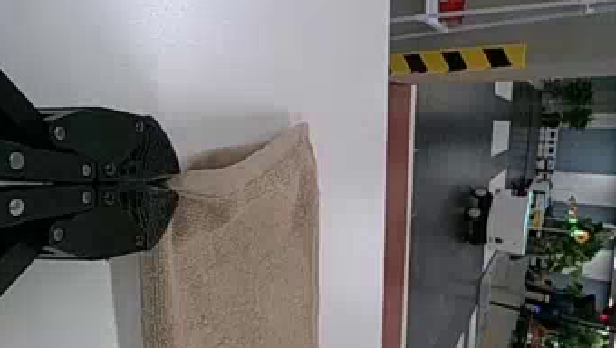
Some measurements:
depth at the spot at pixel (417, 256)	3.33 m
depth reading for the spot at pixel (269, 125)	0.32 m
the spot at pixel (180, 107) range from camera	0.25 m
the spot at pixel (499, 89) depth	6.36 m
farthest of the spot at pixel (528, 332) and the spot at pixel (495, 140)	the spot at pixel (528, 332)
